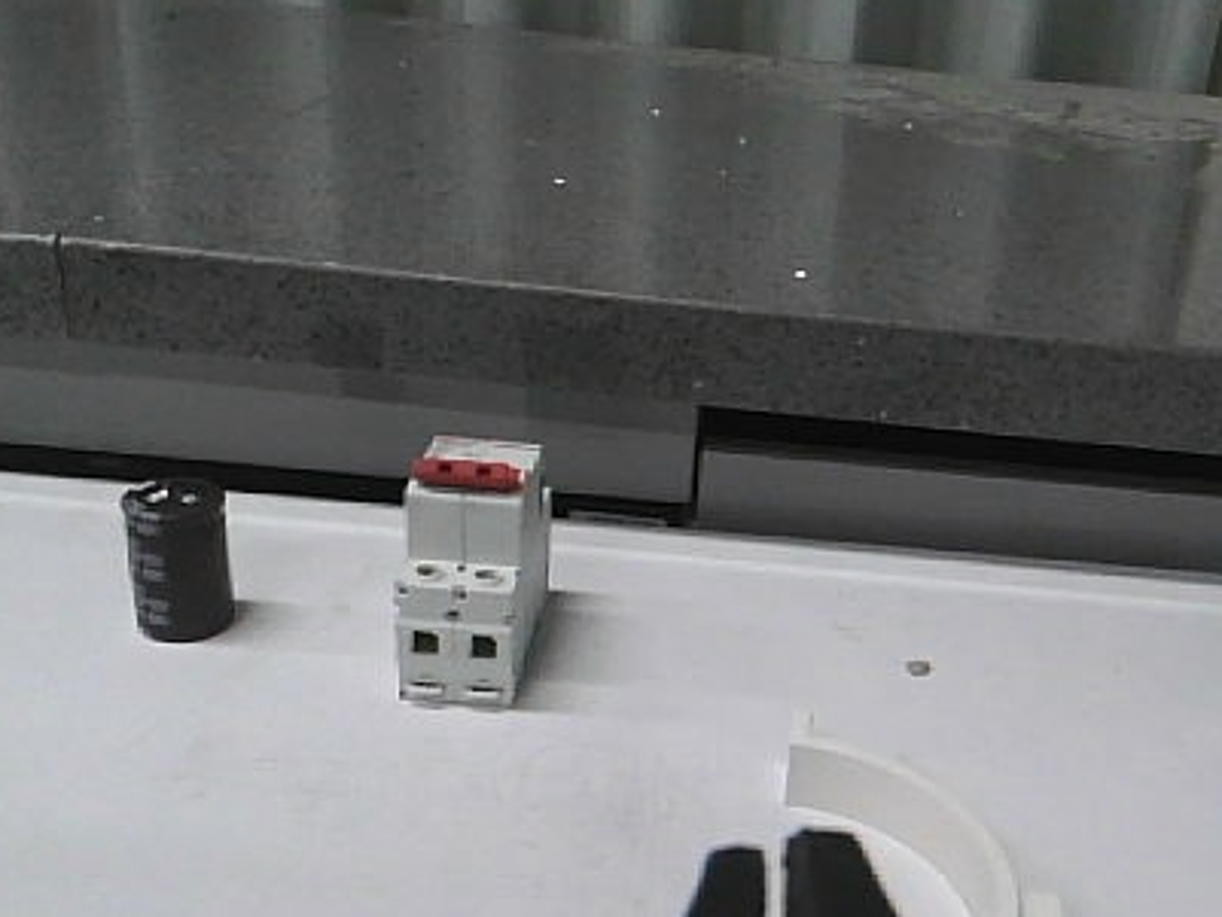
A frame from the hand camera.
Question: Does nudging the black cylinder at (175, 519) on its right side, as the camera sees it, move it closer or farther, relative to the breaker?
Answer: farther

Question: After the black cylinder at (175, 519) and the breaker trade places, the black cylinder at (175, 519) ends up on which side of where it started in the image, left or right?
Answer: right

